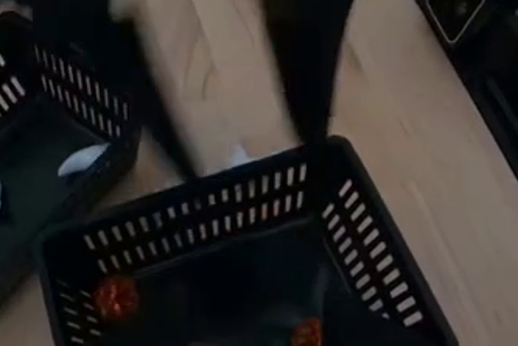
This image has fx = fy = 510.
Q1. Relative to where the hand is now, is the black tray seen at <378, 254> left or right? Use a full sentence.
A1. In this image, the black tray seen at <378, 254> sits on the gripper's right.

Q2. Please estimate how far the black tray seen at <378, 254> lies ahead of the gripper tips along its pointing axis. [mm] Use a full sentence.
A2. Looking down the gripper's axis, the fingertips are behind the black tray seen at <378, 254> by 118 mm.

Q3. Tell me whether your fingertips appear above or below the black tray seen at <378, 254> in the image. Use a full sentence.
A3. The fingertips appear below the black tray seen at <378, 254> in the image.

